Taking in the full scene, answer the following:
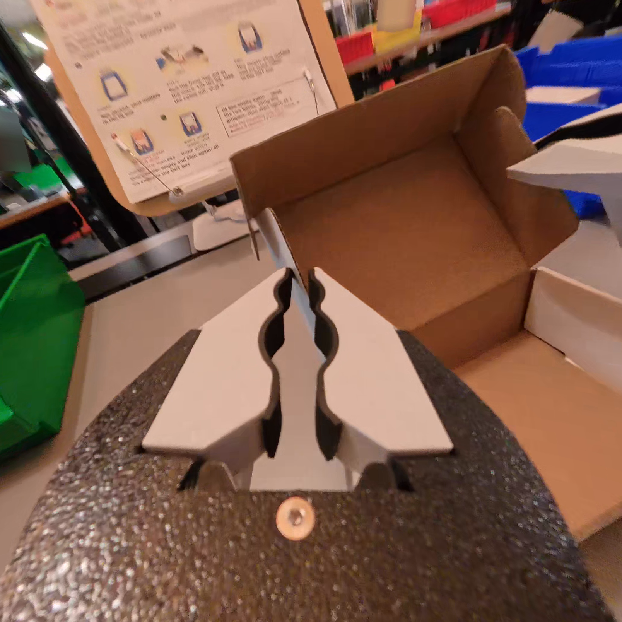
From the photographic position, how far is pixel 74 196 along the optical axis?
4.289 ft

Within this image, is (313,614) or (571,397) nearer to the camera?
(313,614)

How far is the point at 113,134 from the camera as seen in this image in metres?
0.363

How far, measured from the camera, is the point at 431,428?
0.230 feet

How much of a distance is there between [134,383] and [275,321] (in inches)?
1.73

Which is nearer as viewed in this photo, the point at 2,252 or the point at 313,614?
the point at 313,614

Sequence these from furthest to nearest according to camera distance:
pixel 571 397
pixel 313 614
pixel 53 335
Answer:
1. pixel 53 335
2. pixel 571 397
3. pixel 313 614

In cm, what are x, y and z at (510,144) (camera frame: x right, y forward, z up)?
(10.7, 17.0, 9.0)

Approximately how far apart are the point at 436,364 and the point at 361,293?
0.346ft

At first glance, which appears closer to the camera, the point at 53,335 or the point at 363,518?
the point at 363,518

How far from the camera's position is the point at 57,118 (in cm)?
60.8

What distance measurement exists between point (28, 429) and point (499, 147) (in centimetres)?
38.1

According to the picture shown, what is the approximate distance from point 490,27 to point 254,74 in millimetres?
2115

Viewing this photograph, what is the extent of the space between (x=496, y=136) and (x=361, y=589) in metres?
0.211

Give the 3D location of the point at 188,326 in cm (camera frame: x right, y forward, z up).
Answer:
(-13.8, 34.3, -1.7)

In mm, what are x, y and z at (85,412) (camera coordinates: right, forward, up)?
(-211, 284, -94)

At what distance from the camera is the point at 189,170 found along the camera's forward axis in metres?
0.383

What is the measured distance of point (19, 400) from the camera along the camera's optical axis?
9.34 inches

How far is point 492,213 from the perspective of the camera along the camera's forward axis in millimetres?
198

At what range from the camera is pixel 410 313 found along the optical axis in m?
0.192

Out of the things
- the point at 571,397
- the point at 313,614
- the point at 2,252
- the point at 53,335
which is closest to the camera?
the point at 313,614

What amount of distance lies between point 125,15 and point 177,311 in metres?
0.351

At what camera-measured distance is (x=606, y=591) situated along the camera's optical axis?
134mm
